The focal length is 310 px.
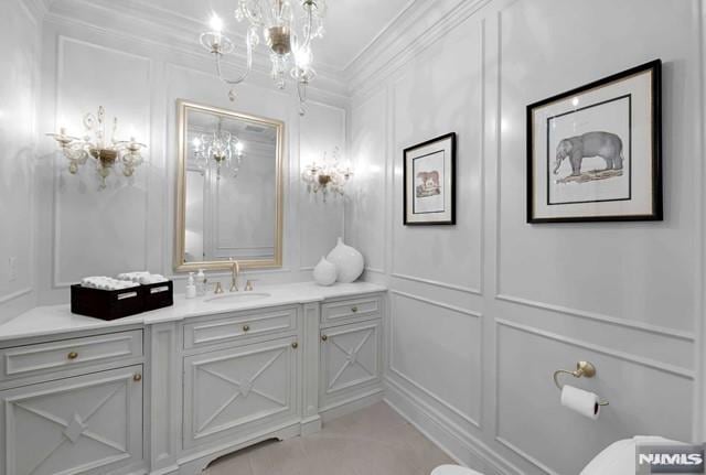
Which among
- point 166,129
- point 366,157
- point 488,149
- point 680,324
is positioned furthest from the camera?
point 366,157

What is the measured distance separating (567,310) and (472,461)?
1099mm

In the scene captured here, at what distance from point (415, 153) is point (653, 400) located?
1801 mm

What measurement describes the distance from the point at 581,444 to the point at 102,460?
2.32 m

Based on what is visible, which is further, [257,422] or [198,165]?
[198,165]

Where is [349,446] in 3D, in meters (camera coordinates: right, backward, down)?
(-0.03, -2.06, 1.38)

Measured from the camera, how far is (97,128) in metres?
2.03

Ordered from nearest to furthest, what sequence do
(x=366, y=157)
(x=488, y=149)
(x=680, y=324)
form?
(x=680, y=324) → (x=488, y=149) → (x=366, y=157)

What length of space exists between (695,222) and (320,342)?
80.1 inches

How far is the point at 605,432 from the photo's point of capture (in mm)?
1296

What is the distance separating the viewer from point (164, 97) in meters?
2.25

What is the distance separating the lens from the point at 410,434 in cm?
219

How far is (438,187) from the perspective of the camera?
6.93 ft

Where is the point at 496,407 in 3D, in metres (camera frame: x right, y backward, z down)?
(0.79, -1.73, 0.94)

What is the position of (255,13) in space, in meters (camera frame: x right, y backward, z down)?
(-0.42, -1.37, -0.97)

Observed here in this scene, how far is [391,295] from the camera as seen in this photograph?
258 cm

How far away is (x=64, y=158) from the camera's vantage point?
1.96m

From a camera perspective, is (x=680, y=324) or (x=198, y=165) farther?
(x=198, y=165)

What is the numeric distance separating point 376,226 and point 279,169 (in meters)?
0.98

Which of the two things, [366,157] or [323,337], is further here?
[366,157]

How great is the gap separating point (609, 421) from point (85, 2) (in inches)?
140

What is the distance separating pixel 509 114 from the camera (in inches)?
65.9

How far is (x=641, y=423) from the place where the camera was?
1194 millimetres
